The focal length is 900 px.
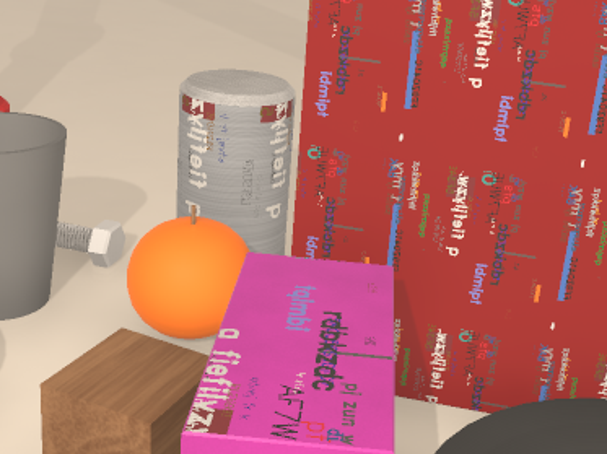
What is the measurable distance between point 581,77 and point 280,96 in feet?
0.603

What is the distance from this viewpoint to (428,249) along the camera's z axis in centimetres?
41.9

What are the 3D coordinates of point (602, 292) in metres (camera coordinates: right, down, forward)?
(0.136, 0.030, 0.406)

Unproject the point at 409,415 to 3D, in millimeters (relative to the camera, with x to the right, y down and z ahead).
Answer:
(51, 91, 439)

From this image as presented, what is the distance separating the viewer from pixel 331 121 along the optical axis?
40.8 cm

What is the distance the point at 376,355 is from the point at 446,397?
0.437 feet

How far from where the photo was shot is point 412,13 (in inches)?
14.97

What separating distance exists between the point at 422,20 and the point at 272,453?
196mm

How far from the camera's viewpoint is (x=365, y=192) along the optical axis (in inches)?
16.40

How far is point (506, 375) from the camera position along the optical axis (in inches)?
17.07

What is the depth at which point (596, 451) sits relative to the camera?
0.403 metres

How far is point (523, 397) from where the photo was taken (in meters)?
0.436

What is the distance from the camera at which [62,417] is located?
14.12 inches
